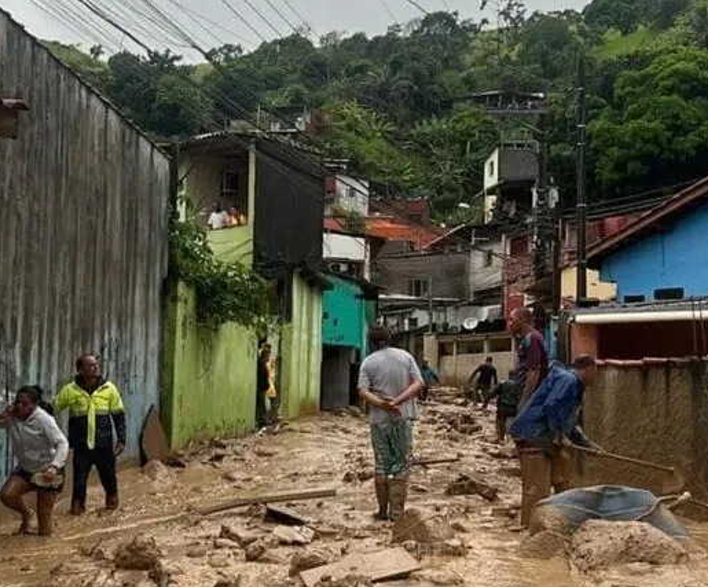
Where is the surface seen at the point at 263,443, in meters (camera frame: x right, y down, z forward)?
(-1.66, 2.74, 19.66)

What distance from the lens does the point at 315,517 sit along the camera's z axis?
10.1 meters

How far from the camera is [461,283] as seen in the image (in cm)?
5801

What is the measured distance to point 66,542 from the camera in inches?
359

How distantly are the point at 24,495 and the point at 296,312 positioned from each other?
18.2 m

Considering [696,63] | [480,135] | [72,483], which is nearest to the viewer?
[72,483]

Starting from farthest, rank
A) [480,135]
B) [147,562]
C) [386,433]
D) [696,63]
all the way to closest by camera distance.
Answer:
1. [480,135]
2. [696,63]
3. [386,433]
4. [147,562]

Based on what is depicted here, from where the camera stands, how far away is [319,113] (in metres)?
58.3

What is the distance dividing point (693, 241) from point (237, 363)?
12.6 meters

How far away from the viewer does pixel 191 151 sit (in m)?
28.2

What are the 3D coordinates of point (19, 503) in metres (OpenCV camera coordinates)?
(-2.88, 1.82, 9.22)

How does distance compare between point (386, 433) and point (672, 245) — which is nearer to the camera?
point (386, 433)

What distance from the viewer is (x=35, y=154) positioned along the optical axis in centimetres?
1102

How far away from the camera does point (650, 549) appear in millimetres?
7548

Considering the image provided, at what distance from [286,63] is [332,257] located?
28.1 ft

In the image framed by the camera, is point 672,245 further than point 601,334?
Yes

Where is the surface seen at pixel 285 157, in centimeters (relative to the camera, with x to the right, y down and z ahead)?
(-187, -369, 2935)

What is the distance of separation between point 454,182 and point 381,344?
182 ft

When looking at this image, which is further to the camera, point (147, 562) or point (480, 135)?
point (480, 135)

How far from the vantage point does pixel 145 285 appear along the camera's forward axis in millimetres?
15569

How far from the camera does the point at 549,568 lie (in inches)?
303

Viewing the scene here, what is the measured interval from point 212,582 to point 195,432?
10.9 metres

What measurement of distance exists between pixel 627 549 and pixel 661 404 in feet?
10.6
